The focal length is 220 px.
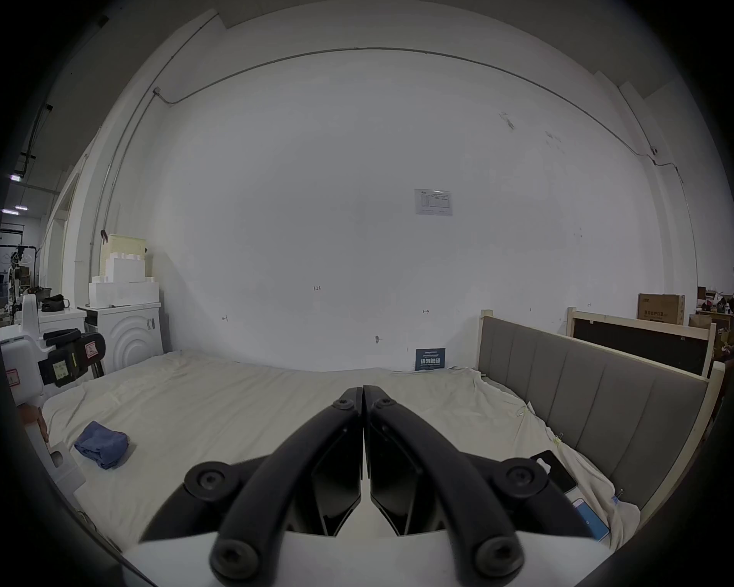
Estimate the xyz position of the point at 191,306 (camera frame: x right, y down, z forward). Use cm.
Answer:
(-124.6, 9.1, 123.1)

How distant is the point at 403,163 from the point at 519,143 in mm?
977

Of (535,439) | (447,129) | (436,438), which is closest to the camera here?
(436,438)

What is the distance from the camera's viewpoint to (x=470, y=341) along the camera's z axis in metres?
1.185

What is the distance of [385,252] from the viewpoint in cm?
119.0

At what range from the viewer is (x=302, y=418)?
65.9 centimetres

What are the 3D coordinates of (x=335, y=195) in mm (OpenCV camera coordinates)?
(-186, -574, 1187)

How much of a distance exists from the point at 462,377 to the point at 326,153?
150.2 centimetres

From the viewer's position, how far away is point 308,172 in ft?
3.894

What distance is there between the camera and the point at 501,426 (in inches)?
20.97

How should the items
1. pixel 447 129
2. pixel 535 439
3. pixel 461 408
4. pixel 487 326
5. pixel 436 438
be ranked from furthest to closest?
pixel 447 129 → pixel 487 326 → pixel 461 408 → pixel 535 439 → pixel 436 438

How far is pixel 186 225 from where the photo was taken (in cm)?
121.9

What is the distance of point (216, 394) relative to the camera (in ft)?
2.355

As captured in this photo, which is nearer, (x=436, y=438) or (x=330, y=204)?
(x=436, y=438)

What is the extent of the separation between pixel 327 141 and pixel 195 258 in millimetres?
1205

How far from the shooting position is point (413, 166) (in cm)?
116.6

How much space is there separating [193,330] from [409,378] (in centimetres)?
147.7

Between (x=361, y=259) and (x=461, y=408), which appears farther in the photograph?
(x=361, y=259)

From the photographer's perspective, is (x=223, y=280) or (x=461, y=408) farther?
(x=223, y=280)

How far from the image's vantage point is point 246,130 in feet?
3.898

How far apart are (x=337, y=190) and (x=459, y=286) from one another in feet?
2.953

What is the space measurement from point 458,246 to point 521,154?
3.160 ft

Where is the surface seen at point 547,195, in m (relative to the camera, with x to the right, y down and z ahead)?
(1.308, -0.710, 1.123)
